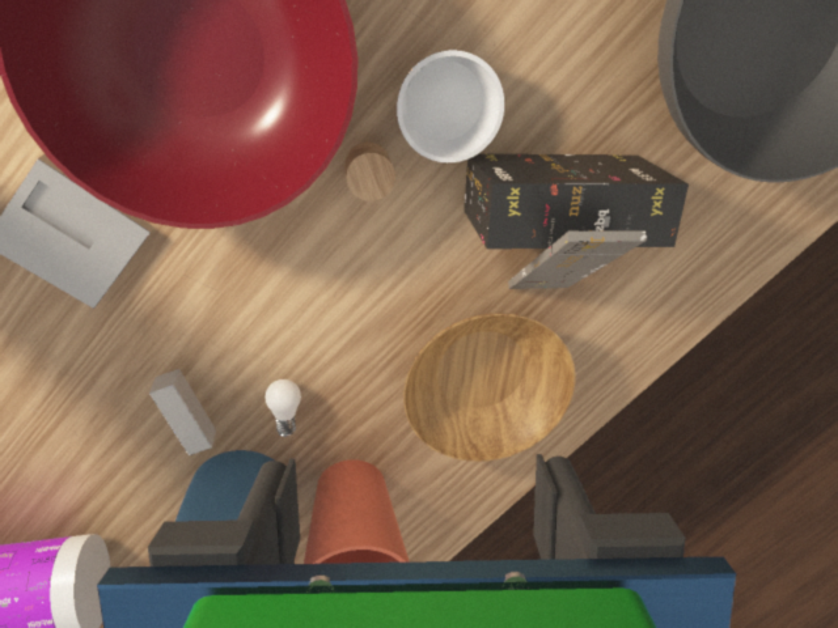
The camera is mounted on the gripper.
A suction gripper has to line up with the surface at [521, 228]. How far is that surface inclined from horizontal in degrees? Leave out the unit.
0

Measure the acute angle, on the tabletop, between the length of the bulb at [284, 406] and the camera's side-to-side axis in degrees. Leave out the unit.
89

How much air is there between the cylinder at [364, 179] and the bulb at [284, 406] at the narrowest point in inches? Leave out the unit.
5.7

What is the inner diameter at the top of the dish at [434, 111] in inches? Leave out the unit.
2.2

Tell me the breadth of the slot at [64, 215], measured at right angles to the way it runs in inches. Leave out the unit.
0.8

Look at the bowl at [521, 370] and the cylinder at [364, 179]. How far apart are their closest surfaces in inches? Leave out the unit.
3.9

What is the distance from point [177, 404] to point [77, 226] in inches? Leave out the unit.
5.1

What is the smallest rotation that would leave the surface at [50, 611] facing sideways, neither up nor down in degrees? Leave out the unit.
70

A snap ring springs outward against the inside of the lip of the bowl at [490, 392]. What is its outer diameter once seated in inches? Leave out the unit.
4.7

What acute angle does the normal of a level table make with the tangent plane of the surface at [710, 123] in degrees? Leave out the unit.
46

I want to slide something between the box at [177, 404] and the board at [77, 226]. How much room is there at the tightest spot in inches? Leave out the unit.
2.5

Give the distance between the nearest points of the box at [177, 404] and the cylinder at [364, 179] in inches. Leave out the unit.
7.0

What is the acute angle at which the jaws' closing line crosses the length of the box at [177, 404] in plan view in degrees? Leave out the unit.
73

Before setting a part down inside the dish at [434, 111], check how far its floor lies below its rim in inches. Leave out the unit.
0.9

